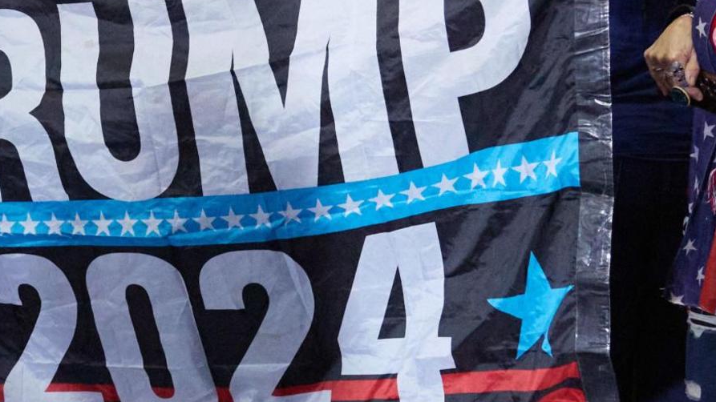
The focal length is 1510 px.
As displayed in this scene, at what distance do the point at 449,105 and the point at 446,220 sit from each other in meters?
0.20

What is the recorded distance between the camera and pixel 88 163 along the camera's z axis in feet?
9.07

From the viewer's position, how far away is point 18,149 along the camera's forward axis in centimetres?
279

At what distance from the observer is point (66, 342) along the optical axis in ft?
9.28

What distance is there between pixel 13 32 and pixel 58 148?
0.24 metres

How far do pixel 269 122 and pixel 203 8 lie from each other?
0.80 ft

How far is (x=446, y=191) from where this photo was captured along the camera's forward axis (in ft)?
8.57

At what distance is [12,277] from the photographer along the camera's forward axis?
2824mm

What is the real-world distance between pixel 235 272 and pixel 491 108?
0.55 meters

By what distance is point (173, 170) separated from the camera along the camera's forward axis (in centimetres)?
273

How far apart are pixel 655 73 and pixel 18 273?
1226 mm

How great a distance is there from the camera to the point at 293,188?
8.78 feet

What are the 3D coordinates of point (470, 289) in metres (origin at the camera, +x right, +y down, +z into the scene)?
(0.19, 0.15, 2.62)

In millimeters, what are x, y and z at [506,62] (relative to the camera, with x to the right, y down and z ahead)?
(247, -233, 2567)

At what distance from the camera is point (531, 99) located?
257 cm

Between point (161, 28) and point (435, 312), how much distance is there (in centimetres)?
70

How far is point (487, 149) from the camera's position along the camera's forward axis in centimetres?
259

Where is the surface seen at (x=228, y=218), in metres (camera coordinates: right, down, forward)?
(-0.23, 0.03, 2.71)
